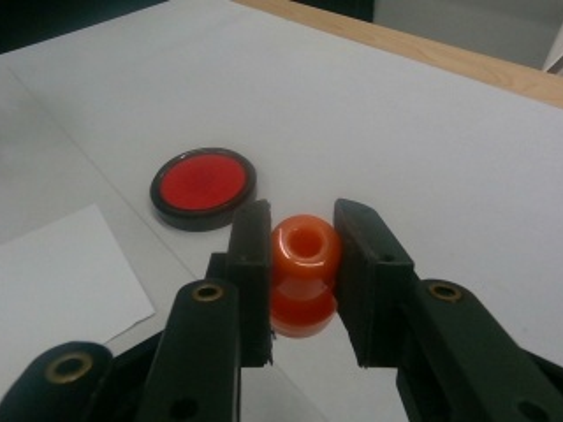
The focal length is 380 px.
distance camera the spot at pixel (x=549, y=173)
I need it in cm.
25.4
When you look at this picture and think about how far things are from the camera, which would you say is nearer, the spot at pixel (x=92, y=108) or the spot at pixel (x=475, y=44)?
spot at pixel (x=92, y=108)
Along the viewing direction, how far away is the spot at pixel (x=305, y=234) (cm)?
9.6
